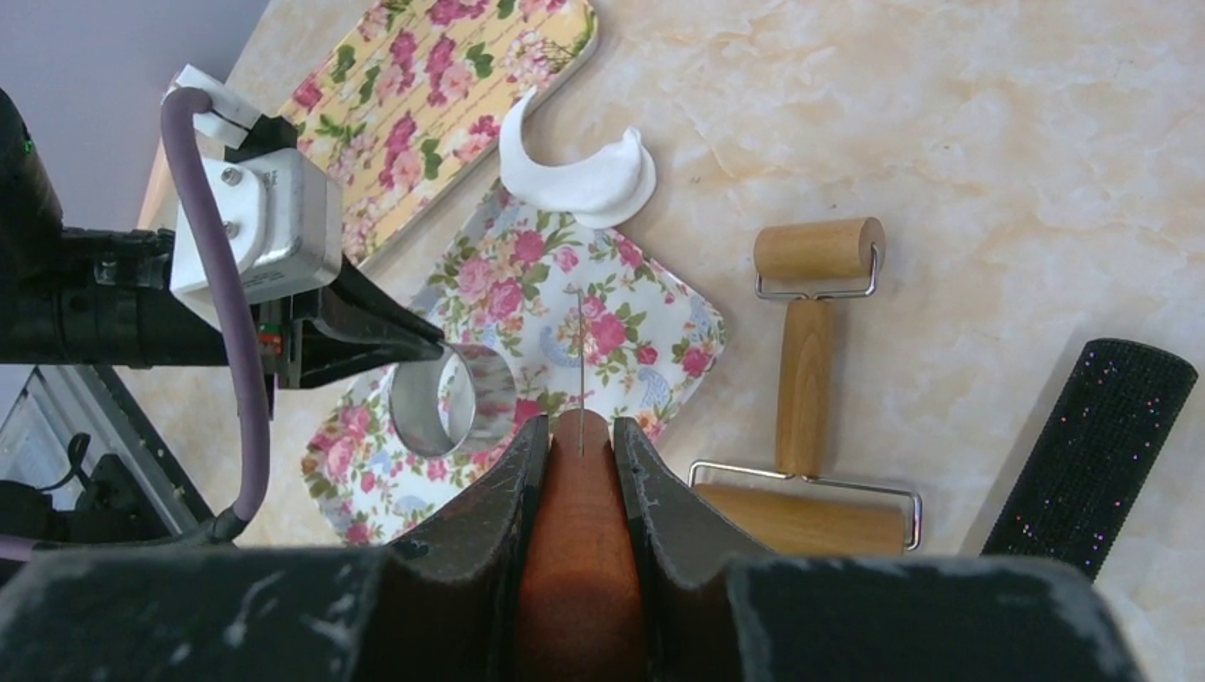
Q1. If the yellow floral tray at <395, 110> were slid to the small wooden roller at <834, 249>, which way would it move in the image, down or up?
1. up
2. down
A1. 2

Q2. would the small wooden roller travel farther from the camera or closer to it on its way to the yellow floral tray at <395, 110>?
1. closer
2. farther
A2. 2

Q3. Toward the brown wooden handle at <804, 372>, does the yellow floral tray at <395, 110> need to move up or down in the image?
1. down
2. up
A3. 1

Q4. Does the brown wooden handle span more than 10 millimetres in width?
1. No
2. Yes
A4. 2

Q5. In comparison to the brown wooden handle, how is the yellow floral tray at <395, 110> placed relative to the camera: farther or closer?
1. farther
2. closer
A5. 1

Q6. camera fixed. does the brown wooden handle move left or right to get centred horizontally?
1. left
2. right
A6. 1

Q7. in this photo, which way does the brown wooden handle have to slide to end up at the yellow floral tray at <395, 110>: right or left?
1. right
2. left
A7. 2

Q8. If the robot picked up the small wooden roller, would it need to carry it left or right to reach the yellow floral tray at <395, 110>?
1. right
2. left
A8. 2

